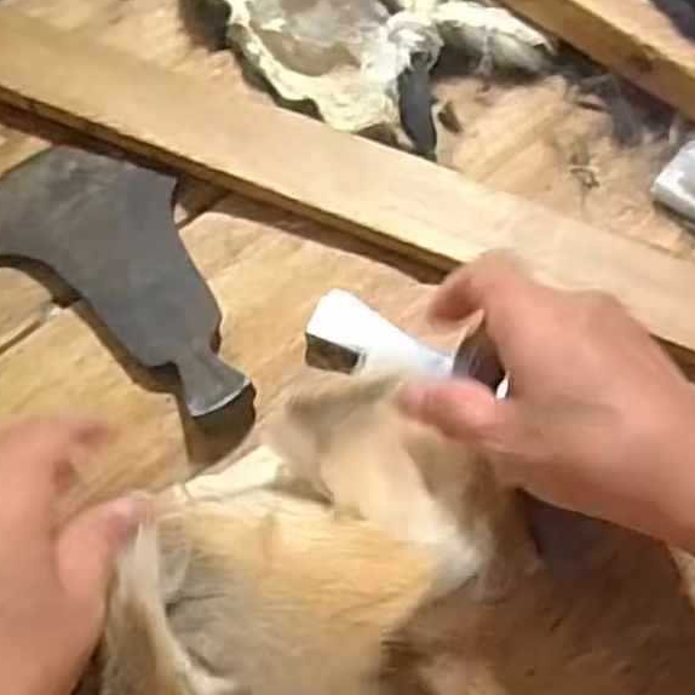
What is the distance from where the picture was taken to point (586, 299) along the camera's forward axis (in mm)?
282

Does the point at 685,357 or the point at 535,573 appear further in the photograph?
the point at 685,357

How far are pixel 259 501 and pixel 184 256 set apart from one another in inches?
4.83

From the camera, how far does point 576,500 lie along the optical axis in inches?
10.10

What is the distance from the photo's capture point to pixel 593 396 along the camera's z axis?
257 millimetres

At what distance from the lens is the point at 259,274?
1.331ft

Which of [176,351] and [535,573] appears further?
[176,351]

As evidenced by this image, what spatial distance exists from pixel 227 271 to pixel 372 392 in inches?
4.01

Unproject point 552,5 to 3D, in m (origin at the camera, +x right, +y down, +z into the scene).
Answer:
(0.098, -0.164, 0.427)

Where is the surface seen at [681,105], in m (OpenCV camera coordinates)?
(0.154, -0.111, 0.407)

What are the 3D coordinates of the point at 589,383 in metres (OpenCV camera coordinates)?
(0.070, 0.010, 0.260)

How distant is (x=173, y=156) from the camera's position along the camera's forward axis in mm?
422

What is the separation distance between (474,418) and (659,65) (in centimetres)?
21.9

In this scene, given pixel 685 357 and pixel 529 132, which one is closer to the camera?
pixel 685 357

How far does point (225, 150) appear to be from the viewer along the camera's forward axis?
418 millimetres

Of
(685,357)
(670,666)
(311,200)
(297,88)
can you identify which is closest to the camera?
(670,666)

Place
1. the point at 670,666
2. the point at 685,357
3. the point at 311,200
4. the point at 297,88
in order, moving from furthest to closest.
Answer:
the point at 297,88, the point at 311,200, the point at 685,357, the point at 670,666

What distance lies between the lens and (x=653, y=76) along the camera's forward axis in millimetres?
412

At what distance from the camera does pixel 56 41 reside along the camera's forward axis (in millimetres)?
466

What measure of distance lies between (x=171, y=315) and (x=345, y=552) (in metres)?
0.132

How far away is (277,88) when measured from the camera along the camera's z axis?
0.455 m

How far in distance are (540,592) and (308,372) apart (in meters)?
0.127

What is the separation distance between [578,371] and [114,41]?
0.322 meters
